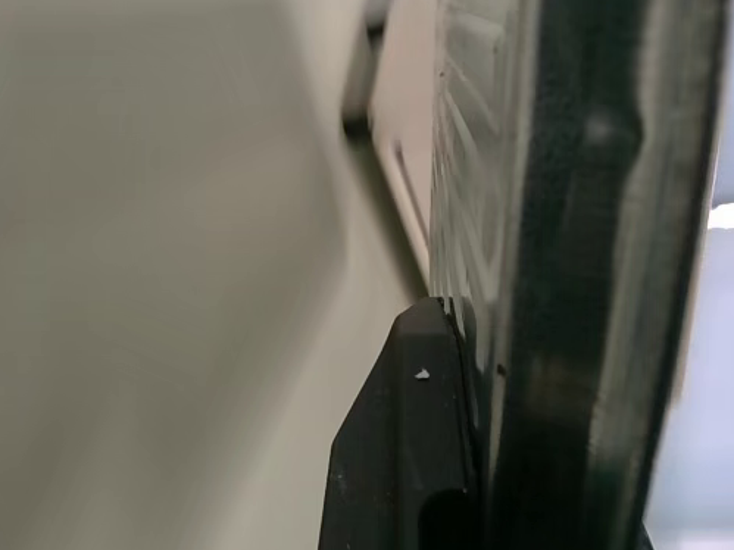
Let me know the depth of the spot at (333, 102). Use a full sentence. From where the picture was taken, the spot at (333, 102) is about 32.1 cm away.
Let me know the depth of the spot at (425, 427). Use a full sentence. From where the picture was taken, the spot at (425, 427) is about 6.4 cm away.
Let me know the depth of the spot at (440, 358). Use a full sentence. From where the picture was taken, the spot at (440, 358) is about 7.2 cm away.
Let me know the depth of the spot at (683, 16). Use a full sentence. From where the picture was taken, the spot at (683, 16) is about 4.2 cm away.
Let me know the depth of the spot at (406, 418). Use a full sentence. From where the picture was taken, the spot at (406, 418) is about 6.5 cm away.
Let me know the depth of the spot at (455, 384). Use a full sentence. From where the picture was taken, the spot at (455, 384) is about 6.8 cm away.
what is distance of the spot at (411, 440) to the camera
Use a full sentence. From the lens, the spot at (411, 440) is about 6.3 cm away.
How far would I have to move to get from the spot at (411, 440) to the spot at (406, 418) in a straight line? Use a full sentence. A string stretched from the spot at (411, 440) to the spot at (406, 418) would measure 0.3 cm.
